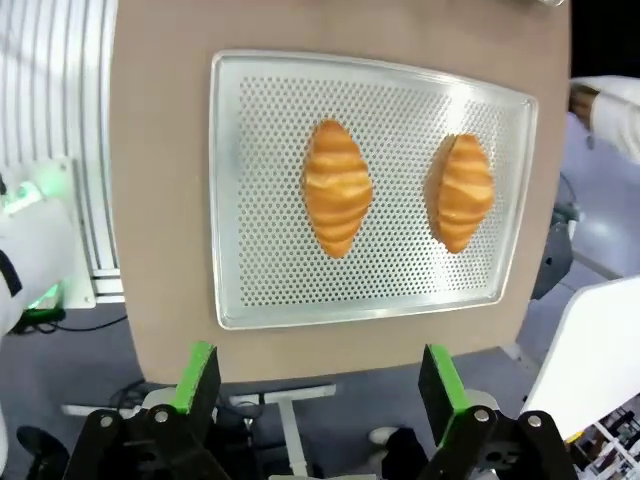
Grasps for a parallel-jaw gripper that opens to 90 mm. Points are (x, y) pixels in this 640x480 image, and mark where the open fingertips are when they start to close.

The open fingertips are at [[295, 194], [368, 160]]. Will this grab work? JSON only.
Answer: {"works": true}

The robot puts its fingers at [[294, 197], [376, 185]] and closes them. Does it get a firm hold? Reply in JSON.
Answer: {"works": true}

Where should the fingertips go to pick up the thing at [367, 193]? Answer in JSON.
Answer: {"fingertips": [[294, 191], [375, 190]]}

